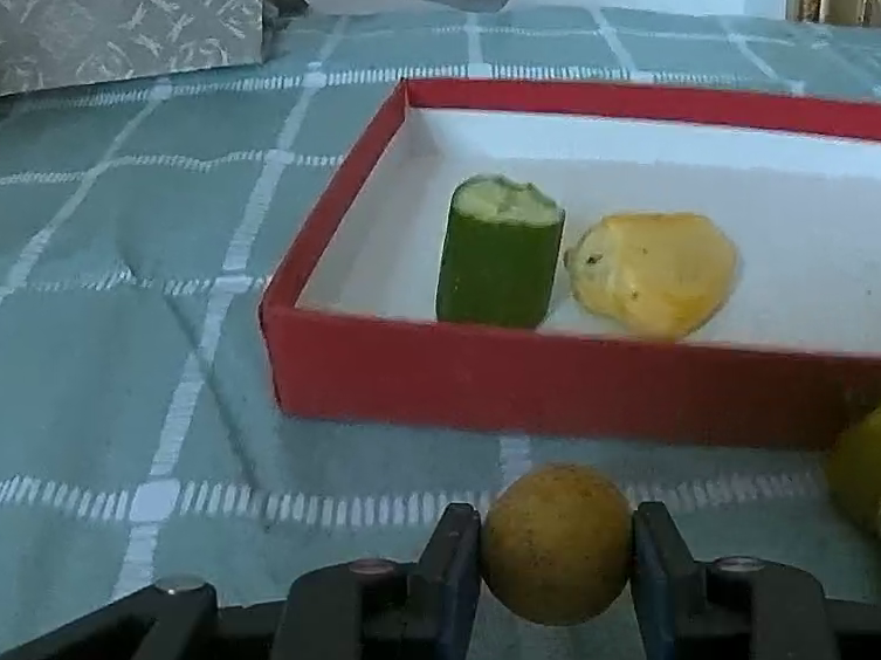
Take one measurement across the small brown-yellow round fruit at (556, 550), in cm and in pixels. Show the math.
Physical size ~ 2.7 cm
Edge pixels: (556, 463), (556, 626)
Size in the image = 626 - 463 = 163 px
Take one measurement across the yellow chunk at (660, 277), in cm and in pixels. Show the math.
Physical size ~ 5.3 cm
Edge pixels: (569, 277), (737, 277)
Size in the image = 737 - 569 = 168 px
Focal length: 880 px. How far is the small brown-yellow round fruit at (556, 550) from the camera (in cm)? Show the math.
Depth = focal length * physical size / size in the image = 880 * 2.7 / 163 = 14.6 cm
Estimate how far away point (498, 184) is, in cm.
26.3
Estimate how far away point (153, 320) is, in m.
0.26
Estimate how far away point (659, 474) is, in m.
0.22
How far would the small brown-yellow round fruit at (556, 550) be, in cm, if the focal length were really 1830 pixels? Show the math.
Depth = focal length * physical size / size in the image = 1830 * 2.7 / 163 = 30.3 cm
